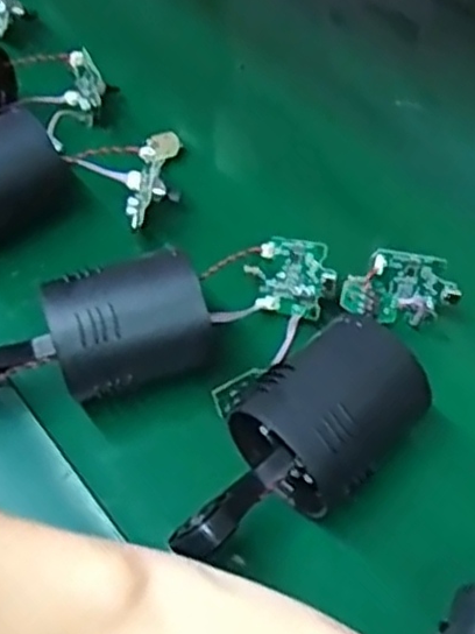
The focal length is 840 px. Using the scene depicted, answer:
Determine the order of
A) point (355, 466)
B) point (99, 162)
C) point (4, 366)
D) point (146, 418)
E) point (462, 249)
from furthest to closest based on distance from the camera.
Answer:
point (462, 249)
point (99, 162)
point (146, 418)
point (4, 366)
point (355, 466)

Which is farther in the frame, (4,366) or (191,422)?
(191,422)

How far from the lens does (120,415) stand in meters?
0.389

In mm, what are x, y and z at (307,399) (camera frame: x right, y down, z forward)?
(27, 32, 325)

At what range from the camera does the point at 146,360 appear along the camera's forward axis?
36.6 cm

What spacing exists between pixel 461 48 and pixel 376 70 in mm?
209

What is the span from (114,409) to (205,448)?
7.4 cm

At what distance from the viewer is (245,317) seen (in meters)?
0.396

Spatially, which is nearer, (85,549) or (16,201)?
(85,549)

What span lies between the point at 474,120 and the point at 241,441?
478 mm

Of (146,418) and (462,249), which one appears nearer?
(146,418)

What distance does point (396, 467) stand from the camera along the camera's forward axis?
0.879m

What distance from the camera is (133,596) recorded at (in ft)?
0.785

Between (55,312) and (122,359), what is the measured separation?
34 mm

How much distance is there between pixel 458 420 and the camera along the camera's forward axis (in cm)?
85.1

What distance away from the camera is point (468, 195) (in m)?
0.764

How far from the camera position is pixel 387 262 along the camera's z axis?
388 millimetres

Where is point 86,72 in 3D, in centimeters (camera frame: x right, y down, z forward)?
(-8.8, -14.2, 49.2)

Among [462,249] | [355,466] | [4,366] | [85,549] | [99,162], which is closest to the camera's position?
[85,549]

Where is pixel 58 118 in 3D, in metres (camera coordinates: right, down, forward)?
(-0.104, -0.116, 0.492)

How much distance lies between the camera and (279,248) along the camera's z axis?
0.404 metres

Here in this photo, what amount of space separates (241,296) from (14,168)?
0.440 feet

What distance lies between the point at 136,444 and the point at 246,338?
2.97 inches
